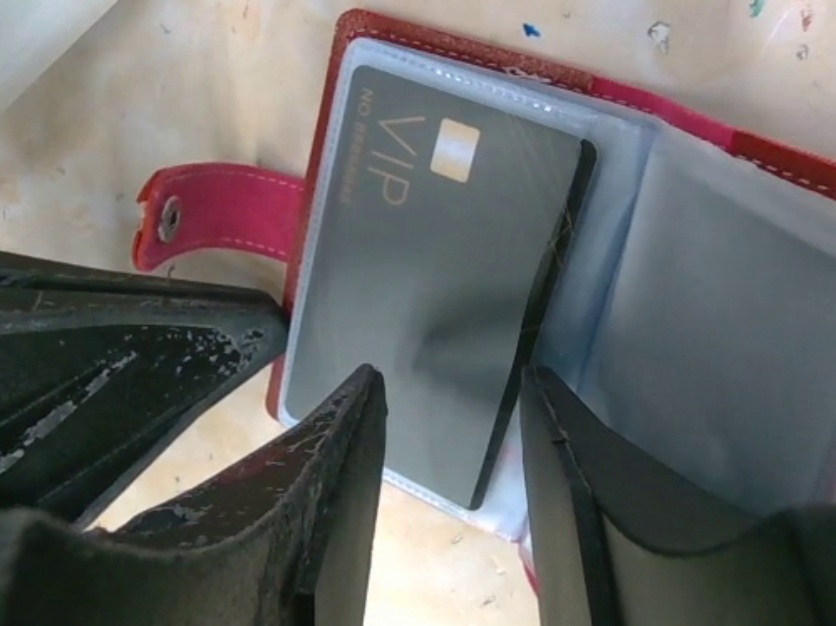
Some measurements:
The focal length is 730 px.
Q1. Gripper aimed at the dark VIP card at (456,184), within 18 mm? Write 1 for yes and 0 for no.
A1. 0

Q2. The dark VIP card — how far ahead of the fingertips along the approach axis in millimetres?
A2. 27 mm

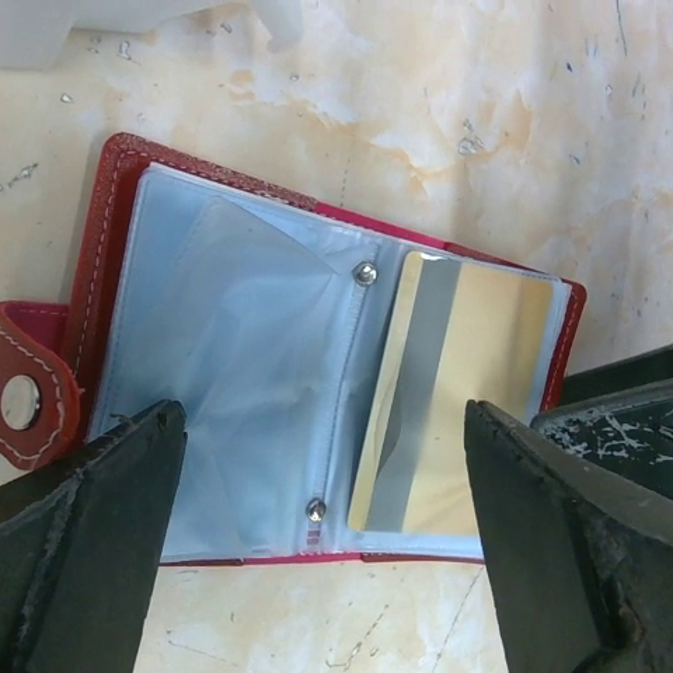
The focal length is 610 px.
Q3. Gripper aimed at the tan credit card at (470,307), within 34 mm? Write 1 for yes and 0 for no.
A3. 0

Q4. The tan credit card — how far ahead of the fingertips along the approach axis in millimetres?
A4. 44 mm

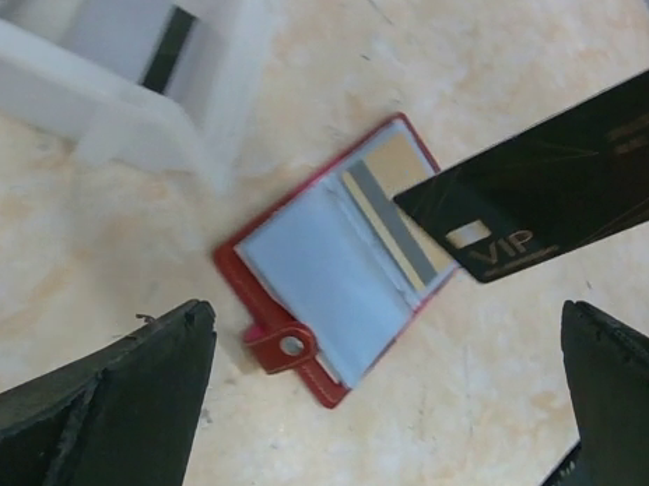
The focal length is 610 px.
Q5. The dark card — how far ahead of the fingertips along the approach axis in millimetres?
A5. 32 mm

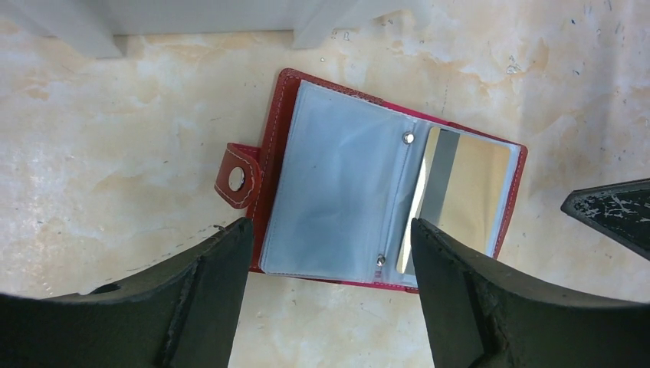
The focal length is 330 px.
Q6. The tan credit card at (464,170) — how far ahead of the fingertips along the approach axis in millimetres?
A6. 49 mm

